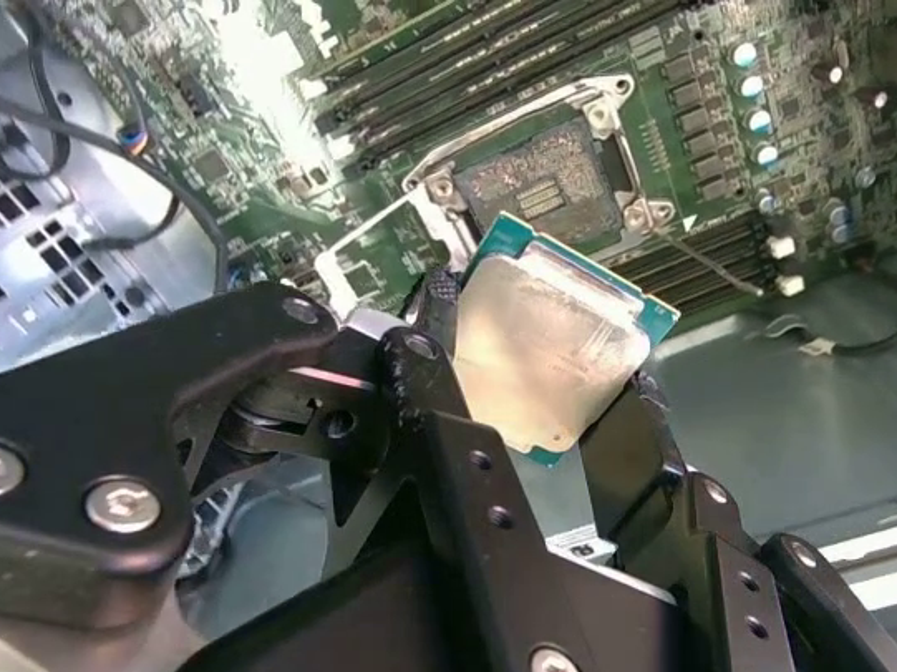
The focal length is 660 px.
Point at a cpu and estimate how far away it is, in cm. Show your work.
Location: (551, 357)
Edges: (457, 299), (619, 393)
Size in the image = √((619 − 457)² + (393 − 299)²) = 187 px
Actual size ≈ 4.2 cm
Depth = focal length × actual size / size in the image = 660 × 4.2 / 187 = 14.8 cm
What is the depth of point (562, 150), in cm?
27.0
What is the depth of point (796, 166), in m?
0.27
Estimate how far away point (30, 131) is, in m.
0.28
